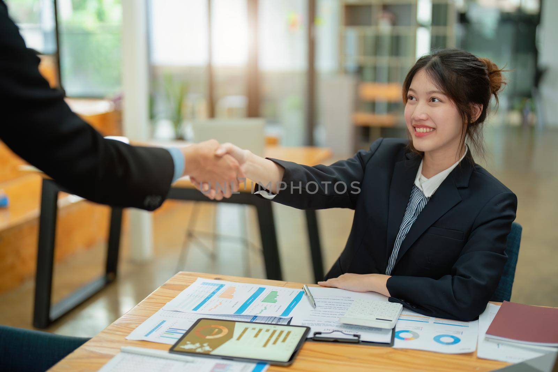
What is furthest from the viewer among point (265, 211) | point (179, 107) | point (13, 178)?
point (179, 107)

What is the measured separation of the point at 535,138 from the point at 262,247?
330 inches

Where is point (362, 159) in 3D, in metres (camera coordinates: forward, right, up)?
(1.82, 0.29, 0.09)

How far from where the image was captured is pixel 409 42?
826 cm

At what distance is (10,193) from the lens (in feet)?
12.8

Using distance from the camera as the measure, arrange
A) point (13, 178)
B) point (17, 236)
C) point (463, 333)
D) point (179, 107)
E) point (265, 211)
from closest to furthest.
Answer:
point (463, 333)
point (265, 211)
point (17, 236)
point (13, 178)
point (179, 107)

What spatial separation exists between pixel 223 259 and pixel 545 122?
9.68m

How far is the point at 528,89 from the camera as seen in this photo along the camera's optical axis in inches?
455

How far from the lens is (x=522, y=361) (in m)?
1.10

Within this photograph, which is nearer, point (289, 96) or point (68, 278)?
point (68, 278)

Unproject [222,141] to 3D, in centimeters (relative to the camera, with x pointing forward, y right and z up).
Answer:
(305, -32, 26)

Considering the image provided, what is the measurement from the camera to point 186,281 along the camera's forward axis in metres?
1.57

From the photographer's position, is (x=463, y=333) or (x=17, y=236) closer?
(x=463, y=333)

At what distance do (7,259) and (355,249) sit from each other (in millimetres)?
2447

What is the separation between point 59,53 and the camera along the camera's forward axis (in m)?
4.93

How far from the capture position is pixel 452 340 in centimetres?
122

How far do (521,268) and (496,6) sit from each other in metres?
9.52

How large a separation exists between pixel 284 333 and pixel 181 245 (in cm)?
311

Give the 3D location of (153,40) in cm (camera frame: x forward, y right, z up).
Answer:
(645, -152, 176)

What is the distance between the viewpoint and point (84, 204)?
3.97 m

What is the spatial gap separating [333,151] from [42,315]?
217 inches

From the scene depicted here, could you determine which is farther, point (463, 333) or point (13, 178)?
point (13, 178)

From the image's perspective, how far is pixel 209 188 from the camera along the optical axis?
5.98 feet
